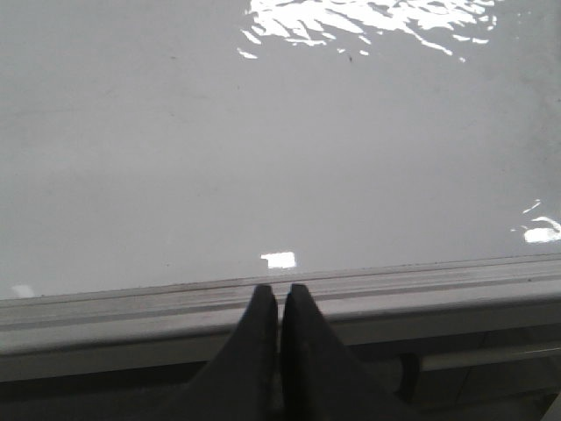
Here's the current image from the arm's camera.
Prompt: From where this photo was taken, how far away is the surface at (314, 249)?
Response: Roughly 18.5 centimeters

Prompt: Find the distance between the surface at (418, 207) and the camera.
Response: Roughly 19.4 centimeters

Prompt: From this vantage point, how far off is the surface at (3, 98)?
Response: Roughly 17.8 centimeters

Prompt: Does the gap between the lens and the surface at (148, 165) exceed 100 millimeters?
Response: Yes

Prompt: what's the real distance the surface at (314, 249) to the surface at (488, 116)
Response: Roughly 10.7 centimeters

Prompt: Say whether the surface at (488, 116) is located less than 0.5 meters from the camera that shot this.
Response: Yes

